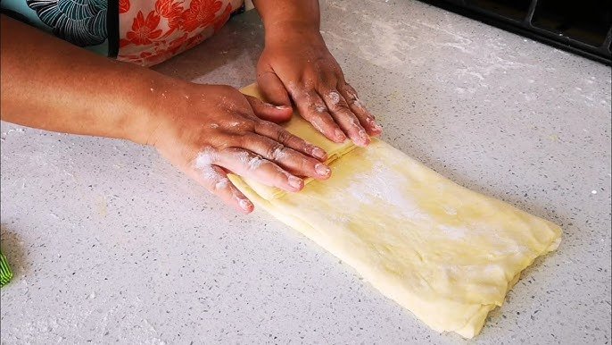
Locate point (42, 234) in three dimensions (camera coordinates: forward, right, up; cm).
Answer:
(75, -37, -9)

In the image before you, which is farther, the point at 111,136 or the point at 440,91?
the point at 440,91

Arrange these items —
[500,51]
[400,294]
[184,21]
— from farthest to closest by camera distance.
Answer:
[500,51] > [184,21] > [400,294]

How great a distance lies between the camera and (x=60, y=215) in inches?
30.2

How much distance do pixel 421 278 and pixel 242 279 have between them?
23cm

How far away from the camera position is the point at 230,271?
0.71m

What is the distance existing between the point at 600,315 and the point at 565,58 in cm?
58

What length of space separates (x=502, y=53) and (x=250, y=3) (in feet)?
1.71

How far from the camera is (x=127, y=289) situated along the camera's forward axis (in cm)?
69

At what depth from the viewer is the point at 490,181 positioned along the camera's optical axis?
818mm

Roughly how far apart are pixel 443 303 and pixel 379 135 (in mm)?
296

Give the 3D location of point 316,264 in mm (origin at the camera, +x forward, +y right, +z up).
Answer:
(716, 14, -122)

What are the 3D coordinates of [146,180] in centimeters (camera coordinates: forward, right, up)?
(81, -24, -1)

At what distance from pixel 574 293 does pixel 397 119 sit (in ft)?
1.25

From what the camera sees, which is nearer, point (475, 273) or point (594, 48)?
point (475, 273)

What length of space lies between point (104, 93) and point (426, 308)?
1.67 ft

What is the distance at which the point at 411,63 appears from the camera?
1031 millimetres

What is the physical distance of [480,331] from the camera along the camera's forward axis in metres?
0.65

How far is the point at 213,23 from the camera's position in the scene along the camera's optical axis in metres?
0.99

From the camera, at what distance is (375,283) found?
0.66 m

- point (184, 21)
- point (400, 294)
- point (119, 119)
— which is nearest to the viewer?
point (400, 294)

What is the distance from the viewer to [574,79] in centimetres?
102

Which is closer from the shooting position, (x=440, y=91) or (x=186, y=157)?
(x=186, y=157)
